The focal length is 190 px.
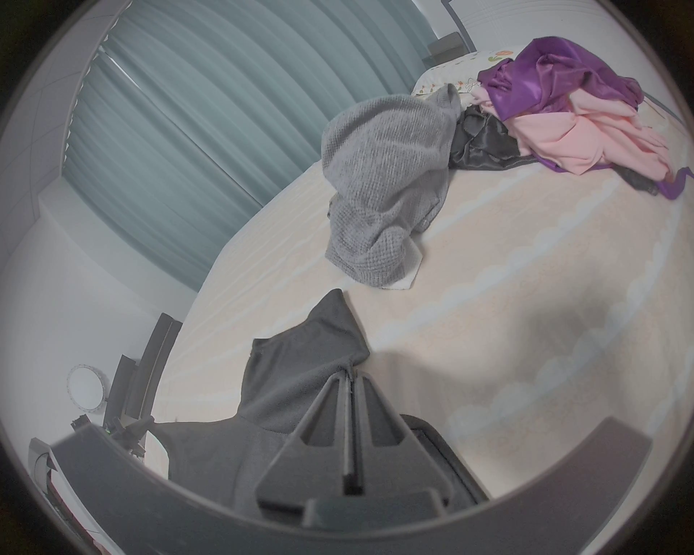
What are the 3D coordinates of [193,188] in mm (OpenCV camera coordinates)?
(-1225, -714, 1150)

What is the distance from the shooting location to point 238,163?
1090 millimetres

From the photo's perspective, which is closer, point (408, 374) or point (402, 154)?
point (408, 374)

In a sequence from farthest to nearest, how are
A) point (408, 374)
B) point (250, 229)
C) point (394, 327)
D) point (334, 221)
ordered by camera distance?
point (250, 229), point (334, 221), point (394, 327), point (408, 374)

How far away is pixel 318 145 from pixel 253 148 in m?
0.450

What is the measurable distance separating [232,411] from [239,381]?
0.137 feet

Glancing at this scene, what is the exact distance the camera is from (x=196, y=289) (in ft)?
6.454

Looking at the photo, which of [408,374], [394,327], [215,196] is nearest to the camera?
[408,374]

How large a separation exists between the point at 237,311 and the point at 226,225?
1450 millimetres

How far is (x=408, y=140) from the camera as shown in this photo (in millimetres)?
159

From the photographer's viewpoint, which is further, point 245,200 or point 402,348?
point 245,200

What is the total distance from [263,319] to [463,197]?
0.993 ft

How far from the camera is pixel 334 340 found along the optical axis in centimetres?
14.8

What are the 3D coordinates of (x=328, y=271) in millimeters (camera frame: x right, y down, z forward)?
(-23, -8, 232)

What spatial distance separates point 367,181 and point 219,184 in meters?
1.557

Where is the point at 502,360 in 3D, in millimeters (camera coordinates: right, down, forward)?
(91, 48, 84)

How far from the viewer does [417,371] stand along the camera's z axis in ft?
0.363

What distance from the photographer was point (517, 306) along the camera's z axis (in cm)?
9.3

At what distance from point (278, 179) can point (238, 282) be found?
3.502 ft

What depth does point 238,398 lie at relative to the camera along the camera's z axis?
19.6 cm

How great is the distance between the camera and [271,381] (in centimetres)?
15.6

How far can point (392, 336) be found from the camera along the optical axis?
0.446ft
